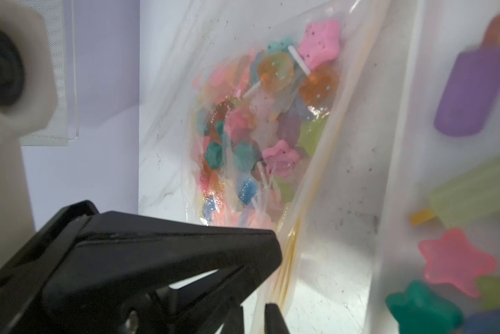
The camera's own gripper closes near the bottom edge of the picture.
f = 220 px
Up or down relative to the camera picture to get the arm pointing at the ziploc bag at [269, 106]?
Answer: Up.
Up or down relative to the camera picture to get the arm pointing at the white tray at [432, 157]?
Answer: Up.
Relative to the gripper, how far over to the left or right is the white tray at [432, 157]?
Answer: Right by 7.2cm.
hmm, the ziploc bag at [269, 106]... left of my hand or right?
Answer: Right.
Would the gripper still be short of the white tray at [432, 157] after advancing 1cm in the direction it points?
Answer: Yes.
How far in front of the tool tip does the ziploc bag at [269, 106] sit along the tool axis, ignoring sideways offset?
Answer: About 10.0cm.
